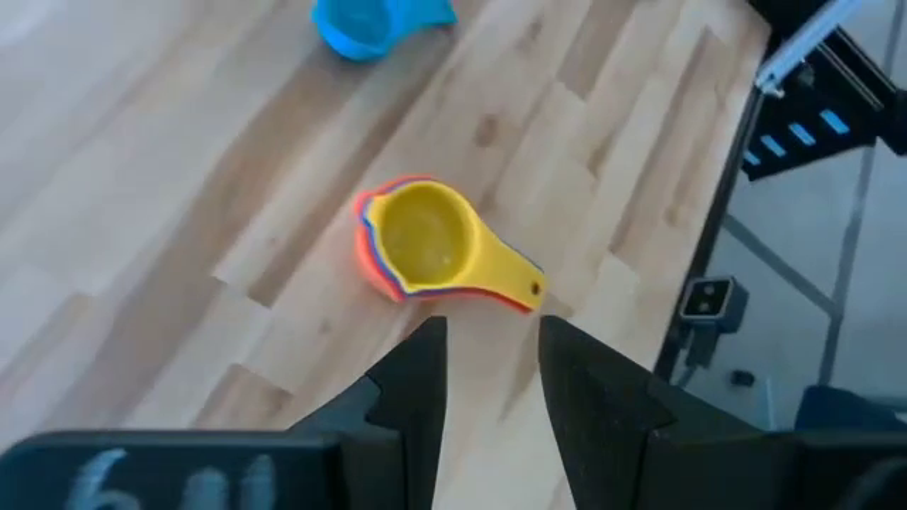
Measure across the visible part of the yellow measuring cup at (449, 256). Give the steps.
Real size ≈ 7.0 cm
Endpoints: (447, 294), (455, 191)
Apparent size = √((455 - 447)² + (294 - 191)²) = 103 px
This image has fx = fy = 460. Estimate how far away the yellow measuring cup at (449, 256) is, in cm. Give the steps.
Distance from the camera = focal length · real size / apparent size = 460 · 7.0 / 103 = 31.3 cm
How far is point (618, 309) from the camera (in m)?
0.427
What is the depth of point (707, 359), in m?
0.405
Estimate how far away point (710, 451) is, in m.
0.047
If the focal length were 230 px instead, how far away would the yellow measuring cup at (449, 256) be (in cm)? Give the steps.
Distance from the camera = focal length · real size / apparent size = 230 · 7.0 / 103 = 15.6 cm
